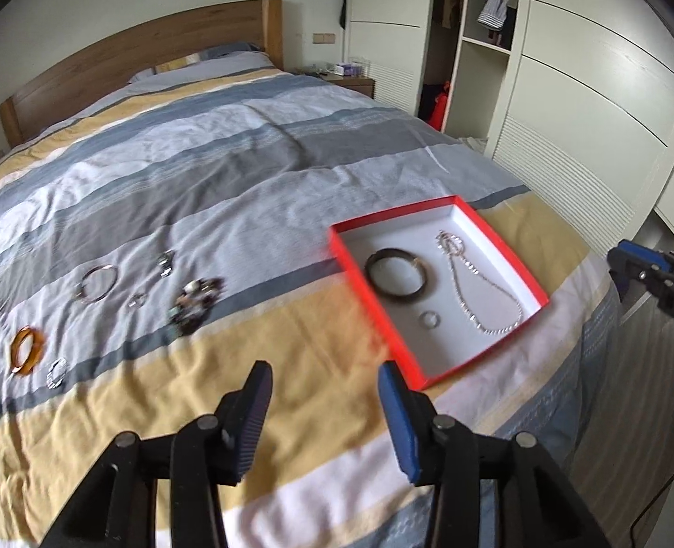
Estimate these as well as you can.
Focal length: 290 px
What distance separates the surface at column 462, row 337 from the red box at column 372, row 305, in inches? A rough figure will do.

I get 4 inches.

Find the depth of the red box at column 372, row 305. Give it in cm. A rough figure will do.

The camera is 28 centimeters from the red box at column 372, row 305.

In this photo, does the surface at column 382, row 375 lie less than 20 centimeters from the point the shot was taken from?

Yep.

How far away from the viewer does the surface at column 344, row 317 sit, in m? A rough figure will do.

I'd say 0.30 meters.

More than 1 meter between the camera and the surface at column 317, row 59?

Yep.

